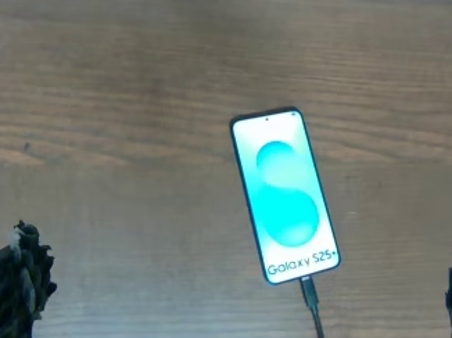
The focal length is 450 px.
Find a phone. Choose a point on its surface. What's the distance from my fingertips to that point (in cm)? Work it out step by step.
Where the fingertips would meet: pixel (247, 274), depth ≈ 9.5 cm
Phone: pixel (293, 227), depth ≈ 42.0 cm
Forward = object depth - fingertip depth = 42.0 - 9.5 = 32.5 cm
Right of the fingertips ≈ 3.9 cm
Down from the fingertips ≈ 7.1 cm
Straight-line distance = √(forward² + right² + down²) = √(32.5² + 3.9² + 7.1²) = 33.5 cm
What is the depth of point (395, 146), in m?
0.481
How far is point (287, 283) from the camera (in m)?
0.416
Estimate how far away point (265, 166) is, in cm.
43.3
